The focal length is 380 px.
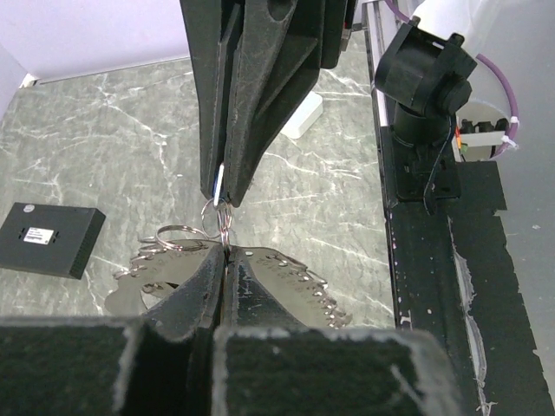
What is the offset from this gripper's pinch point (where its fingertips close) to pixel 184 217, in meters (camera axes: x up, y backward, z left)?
(0.005, -0.359, 0.110)

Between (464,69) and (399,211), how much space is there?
0.16 metres

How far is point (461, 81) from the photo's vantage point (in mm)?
376

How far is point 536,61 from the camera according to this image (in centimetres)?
52.2

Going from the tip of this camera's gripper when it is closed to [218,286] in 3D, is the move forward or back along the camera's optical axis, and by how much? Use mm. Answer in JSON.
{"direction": "back", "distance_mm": 49}

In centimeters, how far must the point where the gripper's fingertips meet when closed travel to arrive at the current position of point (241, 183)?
3.1

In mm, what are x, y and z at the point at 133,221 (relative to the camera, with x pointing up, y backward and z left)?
(-19, -519, 205)

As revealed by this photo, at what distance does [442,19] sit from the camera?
1.197 feet

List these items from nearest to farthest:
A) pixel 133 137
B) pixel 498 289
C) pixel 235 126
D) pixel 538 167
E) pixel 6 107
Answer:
pixel 235 126 → pixel 498 289 → pixel 538 167 → pixel 133 137 → pixel 6 107

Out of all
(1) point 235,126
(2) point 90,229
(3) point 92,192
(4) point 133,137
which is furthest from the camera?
(4) point 133,137

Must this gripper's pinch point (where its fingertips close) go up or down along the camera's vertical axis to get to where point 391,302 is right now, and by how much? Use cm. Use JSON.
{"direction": "down", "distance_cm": 8.2}

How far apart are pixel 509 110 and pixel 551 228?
6.45 inches

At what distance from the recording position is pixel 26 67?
765 millimetres

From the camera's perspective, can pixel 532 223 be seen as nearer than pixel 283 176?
Yes

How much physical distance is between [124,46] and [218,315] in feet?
2.54

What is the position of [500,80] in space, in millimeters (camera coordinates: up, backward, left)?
(166, -510, -289)

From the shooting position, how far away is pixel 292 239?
46.3cm

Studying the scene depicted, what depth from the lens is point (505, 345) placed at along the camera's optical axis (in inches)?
14.44

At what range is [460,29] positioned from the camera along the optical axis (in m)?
0.36

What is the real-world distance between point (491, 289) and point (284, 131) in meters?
0.32

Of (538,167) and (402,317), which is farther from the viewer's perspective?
(538,167)

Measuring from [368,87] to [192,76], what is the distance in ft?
0.99

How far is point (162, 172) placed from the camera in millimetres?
554

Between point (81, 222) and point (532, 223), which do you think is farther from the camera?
point (81, 222)

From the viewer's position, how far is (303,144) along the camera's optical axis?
0.53m

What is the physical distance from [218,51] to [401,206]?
1.197ft

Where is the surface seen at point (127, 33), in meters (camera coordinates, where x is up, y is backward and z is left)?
(0.334, -0.691, 0.288)
